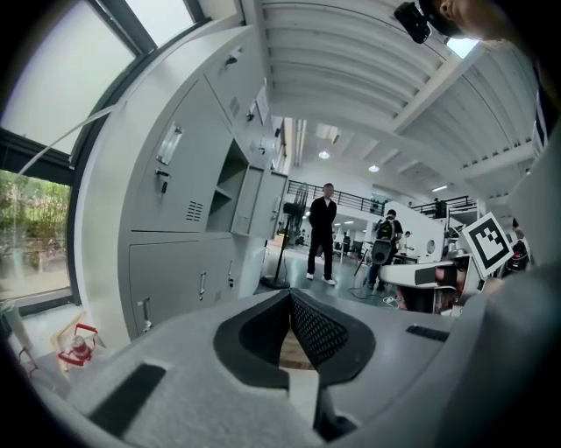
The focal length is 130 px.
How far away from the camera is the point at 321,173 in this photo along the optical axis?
546.5cm

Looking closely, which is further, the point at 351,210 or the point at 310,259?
the point at 351,210

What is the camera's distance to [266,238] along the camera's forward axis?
0.759 meters

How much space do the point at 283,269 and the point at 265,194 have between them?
2026 millimetres

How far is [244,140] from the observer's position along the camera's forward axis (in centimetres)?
59.1

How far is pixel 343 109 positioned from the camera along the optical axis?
1.385 metres

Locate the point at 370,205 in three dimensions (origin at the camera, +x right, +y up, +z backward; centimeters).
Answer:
(397.8, 90.2, -546.5)

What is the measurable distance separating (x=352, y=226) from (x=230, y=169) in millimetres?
5821

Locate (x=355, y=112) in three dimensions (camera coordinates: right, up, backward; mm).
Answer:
(984, 1557, -1370)

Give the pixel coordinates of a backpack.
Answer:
[384,235]

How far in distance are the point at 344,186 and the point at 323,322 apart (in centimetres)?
624.8

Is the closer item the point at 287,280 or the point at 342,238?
the point at 287,280

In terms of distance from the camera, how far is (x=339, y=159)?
515.5 centimetres

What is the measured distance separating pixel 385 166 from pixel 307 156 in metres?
3.502

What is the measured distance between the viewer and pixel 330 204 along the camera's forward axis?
7.452 feet

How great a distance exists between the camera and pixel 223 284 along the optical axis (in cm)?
71.7

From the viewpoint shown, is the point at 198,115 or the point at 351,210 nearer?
the point at 198,115

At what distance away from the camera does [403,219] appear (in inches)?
179.71
